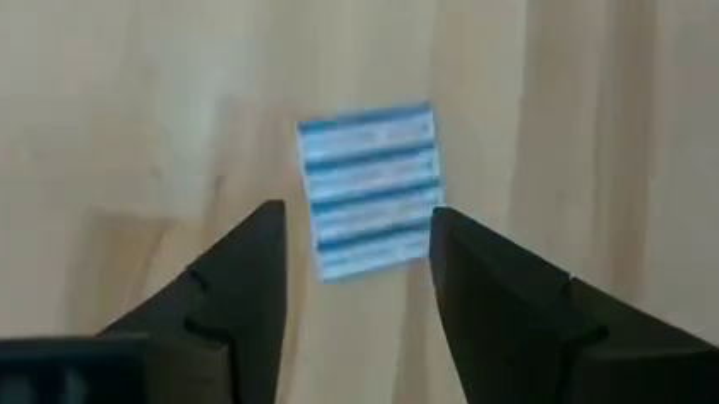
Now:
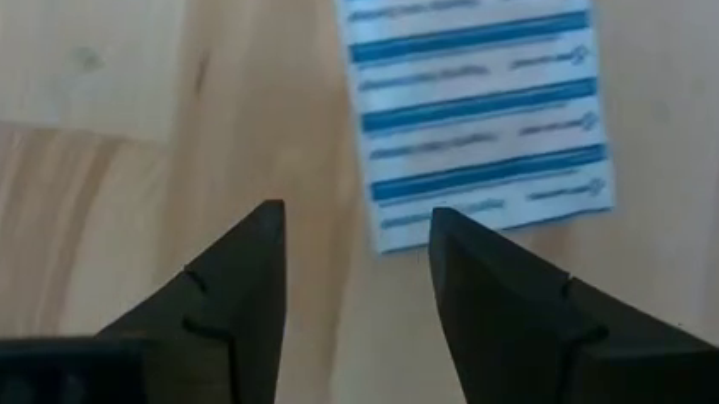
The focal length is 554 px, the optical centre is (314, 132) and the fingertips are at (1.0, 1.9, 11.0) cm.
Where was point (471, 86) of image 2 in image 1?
[372, 182]
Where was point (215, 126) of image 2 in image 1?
[227, 212]
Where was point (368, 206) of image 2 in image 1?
[314, 254]
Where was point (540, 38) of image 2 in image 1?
[409, 154]
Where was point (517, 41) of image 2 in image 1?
[397, 156]
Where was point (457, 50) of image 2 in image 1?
[365, 162]
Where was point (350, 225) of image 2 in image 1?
[305, 265]
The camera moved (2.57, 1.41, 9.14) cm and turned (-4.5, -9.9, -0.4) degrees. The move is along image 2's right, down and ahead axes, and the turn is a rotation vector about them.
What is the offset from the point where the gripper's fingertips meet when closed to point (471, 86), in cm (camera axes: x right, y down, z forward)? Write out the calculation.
Same point in image 1: (372, 182)
Lens distortion: small
With the camera's turn undone = (372, 182) rotated by (4.5, 9.9, 0.4) degrees = (471, 140)
Parallax in y = 140 − 86 = 54 px
Pixels from centre = 140 − 132 = 8 px
Depth = (focal length × move down − pixels from centre × move ahead) ÷ parallax = (554 × 1.41 − 8 × 9.14) ÷ 54 = (781.14 − 73.12) ÷ 54 = 708.02 ÷ 54 = 13.1 cm
Right of the camera = (x − centre x) × depth ÷ focal length = (471 − 314) × 13.1 ÷ 554 = 3.7 cm
Down from the camera = (y − centre y) × depth ÷ focal length = (86 − 132) × 13.1 ÷ 554 = -1.1 cm
From the fingertips = (right, down, depth) − fingertips = (3.7, -1.1, 13.1) − (1.0, 1.9, 11.0) = (2.7, -3.0, 2.1) cm
Would the fingertips close on that exact spot? no
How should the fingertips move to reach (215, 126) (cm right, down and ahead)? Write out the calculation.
Same point in image 1: (227, 212)
Lens distortion: small
With the camera's turn undone = (227, 212) rotated by (4.5, 9.9, 0.4) degrees = (323, 167)
Parallax in x = 323 − 215 = 108 px
Pixels from centre = 323 − 314 = 9 px
Depth = (focal length × move right − pixels from centre × move ahead) ÷ parallax = (554 × 2.57 − 9 × 9.14) ÷ 108 = (1423.78 − 82.26) ÷ 108 = 1341.52 ÷ 108 = 12.4 cm
Right of the camera = (x − centre x) × depth ÷ focal length = (215 − 314) × 12.4 ÷ 554 = -2.2 cm
Down from the camera = (y − centre y) × depth ÷ focal length = (126 − 132) × 12.4 ÷ 554 = -0.1 cm
From the fingertips = (right, down, depth) − fingertips = (-2.2, -0.1, 12.4) − (1.0, 1.9, 11.0) = (-3.2, -2.0, 1.4) cm
Would the fingertips close on that exact spot? no
